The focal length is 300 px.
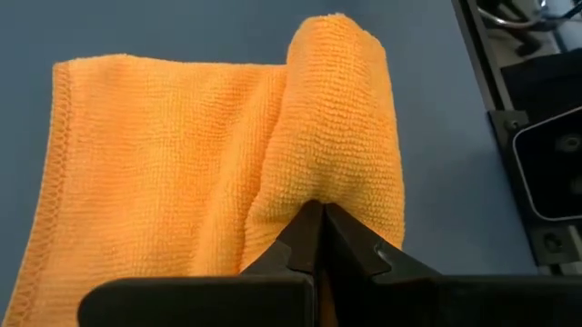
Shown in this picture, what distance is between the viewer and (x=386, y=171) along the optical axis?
0.107m

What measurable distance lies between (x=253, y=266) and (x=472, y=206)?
0.342ft

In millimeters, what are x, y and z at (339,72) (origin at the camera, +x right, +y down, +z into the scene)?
(17, -35, 109)

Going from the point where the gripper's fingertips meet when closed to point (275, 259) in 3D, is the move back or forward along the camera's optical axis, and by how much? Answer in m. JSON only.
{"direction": "back", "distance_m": 0.044}

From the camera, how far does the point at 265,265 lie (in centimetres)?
6.3

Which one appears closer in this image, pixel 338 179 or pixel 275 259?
pixel 275 259

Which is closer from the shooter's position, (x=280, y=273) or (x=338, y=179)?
(x=280, y=273)

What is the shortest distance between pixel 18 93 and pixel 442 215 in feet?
0.531

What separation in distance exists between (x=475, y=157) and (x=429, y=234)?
43 millimetres

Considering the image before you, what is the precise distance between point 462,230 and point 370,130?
0.058 metres

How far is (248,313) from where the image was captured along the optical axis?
37 mm

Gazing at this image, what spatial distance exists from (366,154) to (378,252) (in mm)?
45

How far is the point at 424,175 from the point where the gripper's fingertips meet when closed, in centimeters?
4.9

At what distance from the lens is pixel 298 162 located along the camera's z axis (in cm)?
10.5

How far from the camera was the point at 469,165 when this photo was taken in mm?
128

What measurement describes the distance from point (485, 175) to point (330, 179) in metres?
0.075

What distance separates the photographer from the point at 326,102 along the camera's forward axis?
10.6cm

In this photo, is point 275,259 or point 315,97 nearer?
point 275,259

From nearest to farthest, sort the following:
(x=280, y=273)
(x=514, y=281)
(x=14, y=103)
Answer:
(x=514, y=281), (x=280, y=273), (x=14, y=103)

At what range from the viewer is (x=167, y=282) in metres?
0.036

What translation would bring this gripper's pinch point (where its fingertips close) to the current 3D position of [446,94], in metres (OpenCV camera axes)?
(0.062, -0.053, 0.028)

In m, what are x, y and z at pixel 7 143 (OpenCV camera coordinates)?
(-0.092, -0.007, 0.094)

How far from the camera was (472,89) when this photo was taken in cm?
14.1

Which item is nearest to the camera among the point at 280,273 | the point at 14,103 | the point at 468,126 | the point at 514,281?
the point at 514,281

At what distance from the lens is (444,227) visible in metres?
0.118

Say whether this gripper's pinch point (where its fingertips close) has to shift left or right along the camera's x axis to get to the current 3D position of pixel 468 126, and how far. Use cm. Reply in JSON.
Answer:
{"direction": "right", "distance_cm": 7.0}

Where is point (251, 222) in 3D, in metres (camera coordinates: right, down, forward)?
(-0.015, 0.020, 0.106)
